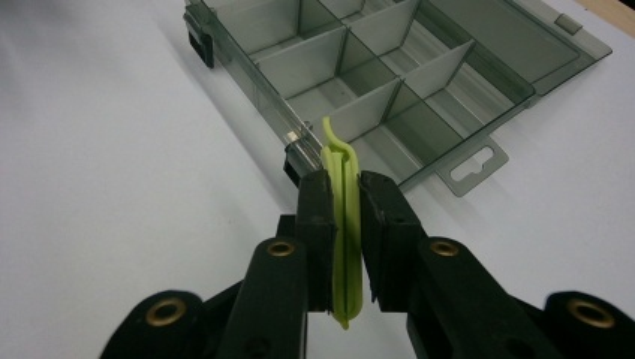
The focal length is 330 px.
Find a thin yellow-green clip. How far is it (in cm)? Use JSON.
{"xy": [340, 163], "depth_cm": 8.9}
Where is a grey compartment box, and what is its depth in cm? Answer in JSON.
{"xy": [420, 71], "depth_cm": 18.4}
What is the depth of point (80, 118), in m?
0.193
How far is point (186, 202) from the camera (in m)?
0.175
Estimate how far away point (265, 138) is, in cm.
19.9
